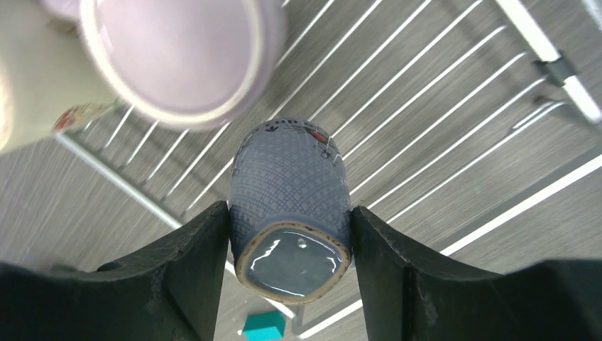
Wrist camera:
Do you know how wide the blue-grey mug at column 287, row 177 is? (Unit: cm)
around 5.4 cm
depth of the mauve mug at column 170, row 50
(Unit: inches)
around 6.1 in
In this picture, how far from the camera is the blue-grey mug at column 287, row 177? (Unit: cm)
around 13.6 cm
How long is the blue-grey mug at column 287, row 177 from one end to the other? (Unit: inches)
around 3.6 in
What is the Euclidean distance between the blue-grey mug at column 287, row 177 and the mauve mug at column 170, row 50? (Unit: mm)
around 91 mm
